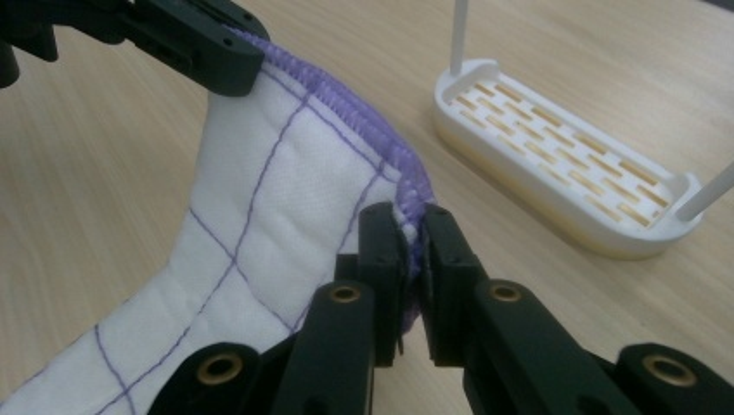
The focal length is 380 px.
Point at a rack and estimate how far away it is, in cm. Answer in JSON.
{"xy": [561, 165], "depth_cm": 22.7}
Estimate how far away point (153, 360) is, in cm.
18.6
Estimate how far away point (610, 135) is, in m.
0.25
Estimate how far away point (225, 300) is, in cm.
17.7
